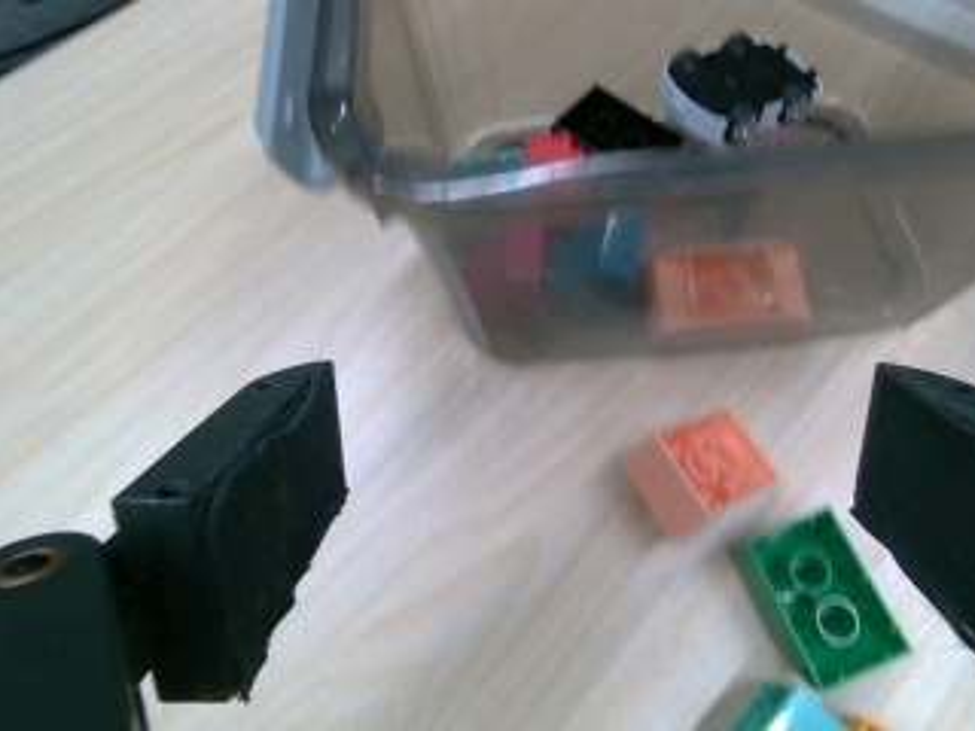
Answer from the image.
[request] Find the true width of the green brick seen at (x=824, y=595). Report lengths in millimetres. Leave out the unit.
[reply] 36
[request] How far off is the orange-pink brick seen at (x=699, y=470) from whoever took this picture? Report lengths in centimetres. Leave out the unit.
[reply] 22.7
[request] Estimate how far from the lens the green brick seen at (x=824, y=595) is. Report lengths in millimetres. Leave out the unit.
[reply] 216
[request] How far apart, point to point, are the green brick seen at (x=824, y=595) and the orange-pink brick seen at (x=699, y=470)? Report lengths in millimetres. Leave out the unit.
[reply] 56
